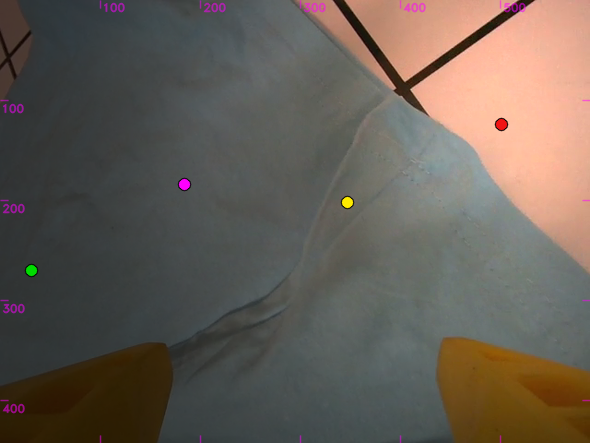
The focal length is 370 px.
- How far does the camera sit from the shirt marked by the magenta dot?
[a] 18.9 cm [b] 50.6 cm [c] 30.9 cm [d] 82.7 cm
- a
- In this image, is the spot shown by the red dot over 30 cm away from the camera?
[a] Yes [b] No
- b
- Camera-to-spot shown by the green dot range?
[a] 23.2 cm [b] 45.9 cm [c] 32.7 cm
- a
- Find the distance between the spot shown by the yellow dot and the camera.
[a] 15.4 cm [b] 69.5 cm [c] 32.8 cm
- a
